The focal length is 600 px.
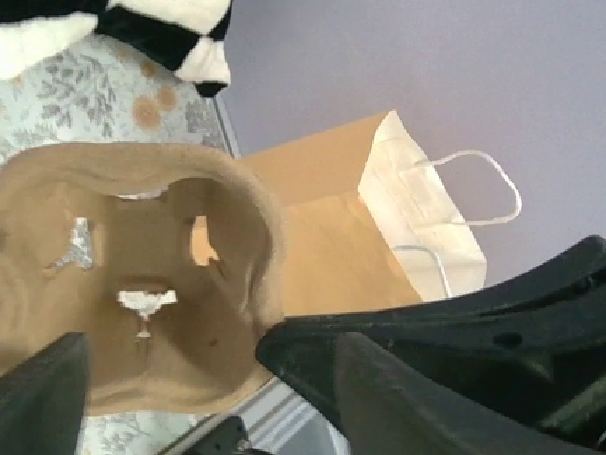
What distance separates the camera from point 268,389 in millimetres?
758

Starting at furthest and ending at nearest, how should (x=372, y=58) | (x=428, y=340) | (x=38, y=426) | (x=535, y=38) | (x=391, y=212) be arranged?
(x=372, y=58) → (x=535, y=38) → (x=391, y=212) → (x=428, y=340) → (x=38, y=426)

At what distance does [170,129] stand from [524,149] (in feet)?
1.27

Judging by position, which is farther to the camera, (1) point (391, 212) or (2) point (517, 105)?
(2) point (517, 105)

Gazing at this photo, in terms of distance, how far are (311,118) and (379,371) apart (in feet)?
2.29

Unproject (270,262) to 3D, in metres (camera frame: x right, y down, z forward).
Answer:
(-0.011, 0.012, 0.196)

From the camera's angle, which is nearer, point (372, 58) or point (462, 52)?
point (462, 52)

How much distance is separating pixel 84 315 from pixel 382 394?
0.476ft

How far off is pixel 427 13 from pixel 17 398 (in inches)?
26.39

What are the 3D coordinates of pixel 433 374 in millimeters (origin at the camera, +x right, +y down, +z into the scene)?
(41, 47, 196)

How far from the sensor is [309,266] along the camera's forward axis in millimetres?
568

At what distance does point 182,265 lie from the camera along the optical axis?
221 millimetres

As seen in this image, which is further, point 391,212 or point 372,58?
point 372,58

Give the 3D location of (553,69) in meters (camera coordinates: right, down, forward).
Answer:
(0.245, -0.155, 0.641)

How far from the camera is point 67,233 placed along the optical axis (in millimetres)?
204

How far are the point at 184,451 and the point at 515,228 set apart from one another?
1.440ft

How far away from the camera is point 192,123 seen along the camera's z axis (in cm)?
73.0

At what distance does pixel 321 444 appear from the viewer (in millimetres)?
829

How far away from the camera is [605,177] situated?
0.64 m

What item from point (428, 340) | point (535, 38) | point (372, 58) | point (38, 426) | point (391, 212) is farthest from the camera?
point (372, 58)

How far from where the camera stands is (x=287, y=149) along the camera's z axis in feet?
1.99

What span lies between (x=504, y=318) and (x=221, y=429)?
536mm

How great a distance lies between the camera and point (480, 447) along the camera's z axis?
3.07 inches
